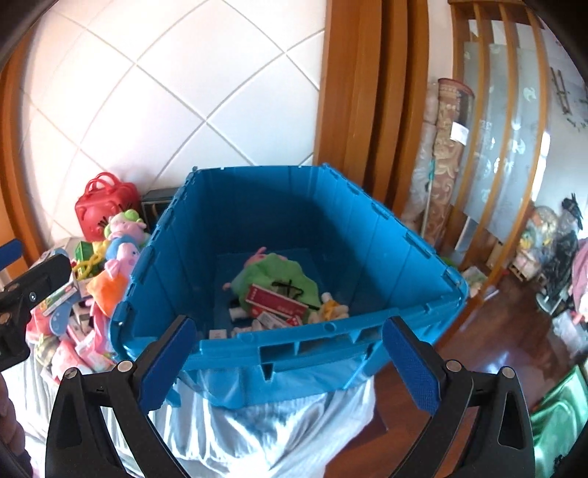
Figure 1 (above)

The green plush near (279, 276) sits 57.0 centimetres from the camera.
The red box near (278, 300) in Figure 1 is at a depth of 51.1 centimetres.
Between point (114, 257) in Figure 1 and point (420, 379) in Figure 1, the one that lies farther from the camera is point (114, 257) in Figure 1.
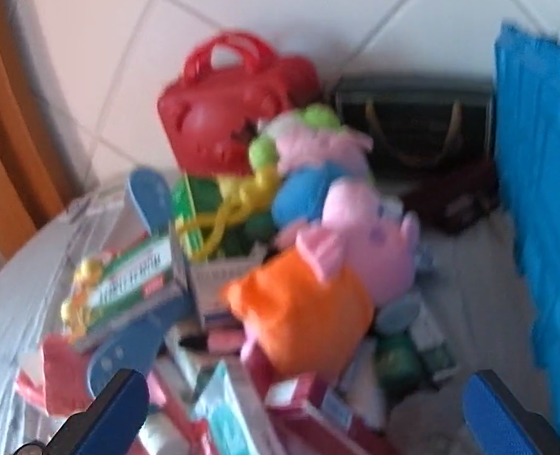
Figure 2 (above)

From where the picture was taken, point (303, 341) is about 27.6 centimetres away.
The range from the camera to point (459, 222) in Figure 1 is 113.8 centimetres.
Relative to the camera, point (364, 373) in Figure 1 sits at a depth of 33.1 centimetres.
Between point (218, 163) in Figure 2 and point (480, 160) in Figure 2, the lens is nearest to point (480, 160) in Figure 2.
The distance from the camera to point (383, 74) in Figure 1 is 64.8 centimetres.
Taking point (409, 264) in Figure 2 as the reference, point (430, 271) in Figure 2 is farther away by 13.2 centimetres.
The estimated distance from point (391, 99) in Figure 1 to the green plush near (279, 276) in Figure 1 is 81.0 centimetres.
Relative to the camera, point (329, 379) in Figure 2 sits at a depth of 29.2 centimetres.
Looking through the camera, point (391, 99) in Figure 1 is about 69.1 centimetres away.
